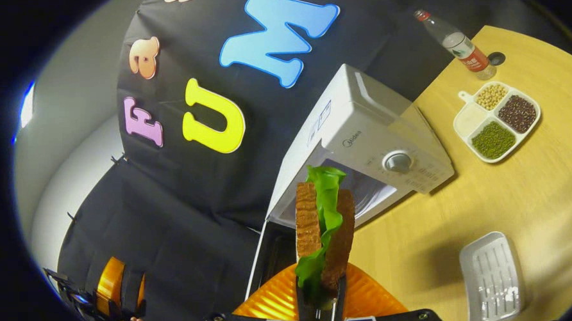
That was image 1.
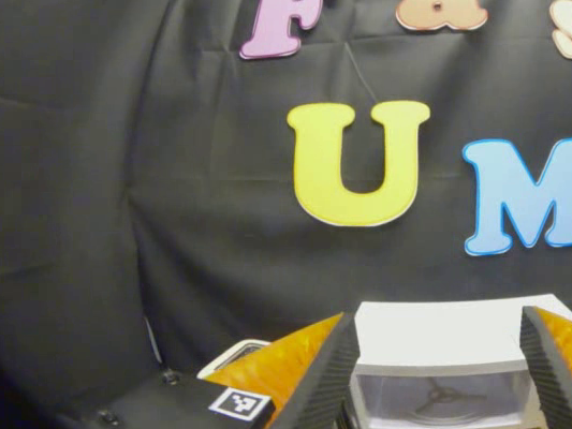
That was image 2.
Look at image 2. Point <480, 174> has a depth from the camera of 70.5 cm.
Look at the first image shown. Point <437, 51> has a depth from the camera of 36.6 cm.
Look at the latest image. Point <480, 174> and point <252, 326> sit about 74.4 cm from each other.
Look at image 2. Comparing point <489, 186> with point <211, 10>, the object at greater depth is point <211, 10>.
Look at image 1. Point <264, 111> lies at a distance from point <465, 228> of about 65.4 cm.
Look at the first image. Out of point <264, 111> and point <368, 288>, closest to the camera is point <368, 288>.
